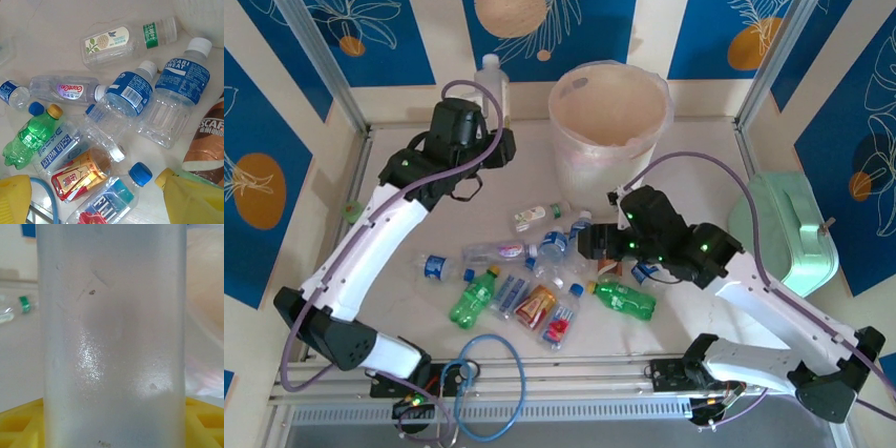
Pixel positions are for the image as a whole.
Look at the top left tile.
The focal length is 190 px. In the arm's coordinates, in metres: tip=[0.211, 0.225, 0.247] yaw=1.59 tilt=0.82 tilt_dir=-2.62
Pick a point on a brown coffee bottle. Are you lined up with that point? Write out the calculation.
Brown coffee bottle: at (217, 136)
Where the gripper would land, going straight down: (166, 168)
Gap right in the image ≈ 0.068 m
Gap up in the image ≈ 0.041 m
Image right, in the arm's axes = (cos(yaw), sin(yaw)) = (cos(1.59), sin(1.59)) = (-0.019, 1.000)
Image up, in the arm's axes = (-sin(yaw), cos(yaw)) = (-1.000, -0.019)
Move = gap right × image right + gap up × image up = 0.068 × (-0.019, 1.000) + 0.041 × (-1.000, -0.019) = (-0.042, 0.067) m
Target = tip + move = (0.211, 0.225) + (-0.042, 0.067) = (0.169, 0.292) m
Length of the move = √((-0.042)² + 0.067²) = 0.079 m
Lined up (within 0.02 m)? 0.079 ≥ 0.02, so no
